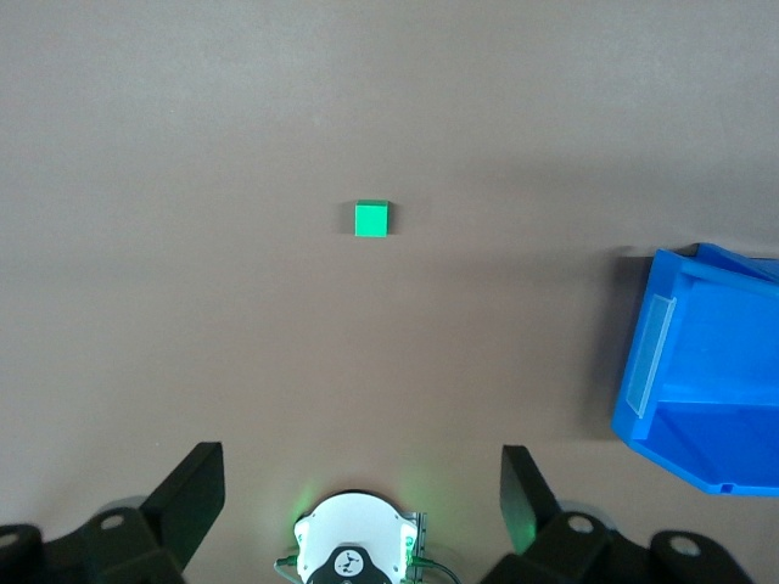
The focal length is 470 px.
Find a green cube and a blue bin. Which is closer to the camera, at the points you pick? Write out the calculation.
Green cube: pixel (371, 213), depth ≈ 51.1 cm
Blue bin: pixel (696, 408), depth ≈ 61.4 cm
Depths: 51.1 < 61.4
Answer: green cube
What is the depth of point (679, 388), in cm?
61.0
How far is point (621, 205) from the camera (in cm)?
53.2
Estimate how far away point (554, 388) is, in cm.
62.1
